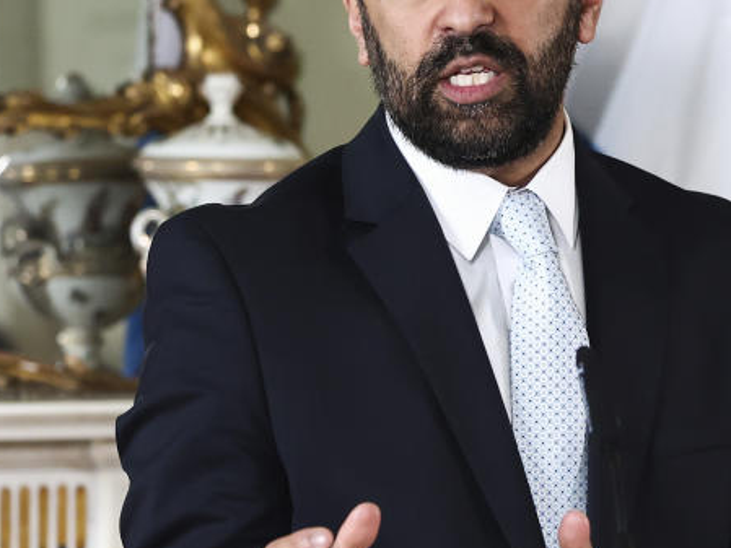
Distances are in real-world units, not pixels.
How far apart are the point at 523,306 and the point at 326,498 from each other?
0.32m

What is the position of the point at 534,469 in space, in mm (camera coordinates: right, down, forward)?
(143, 166, 3090)

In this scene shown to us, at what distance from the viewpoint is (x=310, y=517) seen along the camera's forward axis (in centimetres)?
296

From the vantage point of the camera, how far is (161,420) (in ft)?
9.70

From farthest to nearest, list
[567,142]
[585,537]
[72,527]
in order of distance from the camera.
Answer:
[72,527] → [567,142] → [585,537]

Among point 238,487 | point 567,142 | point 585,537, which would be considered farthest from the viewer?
point 567,142

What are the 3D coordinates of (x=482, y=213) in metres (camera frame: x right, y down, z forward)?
(0.11, -0.05, 3.27)

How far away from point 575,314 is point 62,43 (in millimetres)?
1882

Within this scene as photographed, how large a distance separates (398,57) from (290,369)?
35 cm

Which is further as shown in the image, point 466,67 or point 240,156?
point 240,156

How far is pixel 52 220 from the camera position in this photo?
491 centimetres

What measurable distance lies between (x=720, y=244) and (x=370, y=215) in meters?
0.42

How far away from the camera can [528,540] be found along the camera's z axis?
2.93 metres

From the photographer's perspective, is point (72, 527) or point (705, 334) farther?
point (72, 527)

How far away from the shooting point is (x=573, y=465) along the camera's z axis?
10.2 ft

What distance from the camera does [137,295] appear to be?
4.92 metres

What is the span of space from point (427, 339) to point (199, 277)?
0.20 meters

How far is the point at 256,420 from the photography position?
2999 mm

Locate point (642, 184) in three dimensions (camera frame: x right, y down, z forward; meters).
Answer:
(0.27, -0.09, 3.59)

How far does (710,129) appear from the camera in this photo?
180 inches

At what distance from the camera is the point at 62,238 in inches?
193

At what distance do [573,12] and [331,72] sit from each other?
2001 mm
